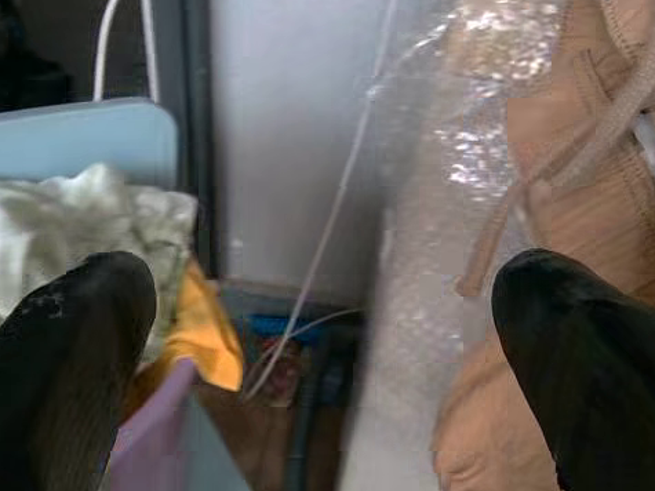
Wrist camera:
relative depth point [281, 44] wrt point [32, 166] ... 0.371 m
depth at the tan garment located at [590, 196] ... 0.299 m
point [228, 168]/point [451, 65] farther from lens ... point [228, 168]
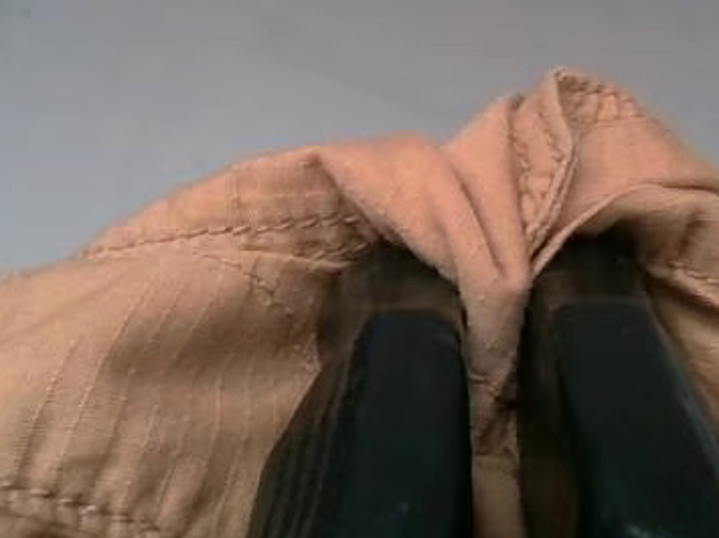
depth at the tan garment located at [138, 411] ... 0.080 m
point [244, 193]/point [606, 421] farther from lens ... point [244, 193]
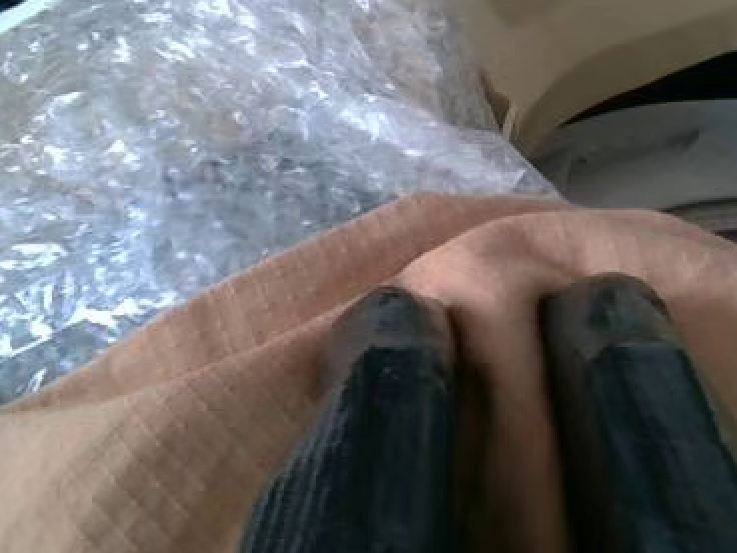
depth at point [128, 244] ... 0.126 m
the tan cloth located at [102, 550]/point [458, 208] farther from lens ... point [458, 208]
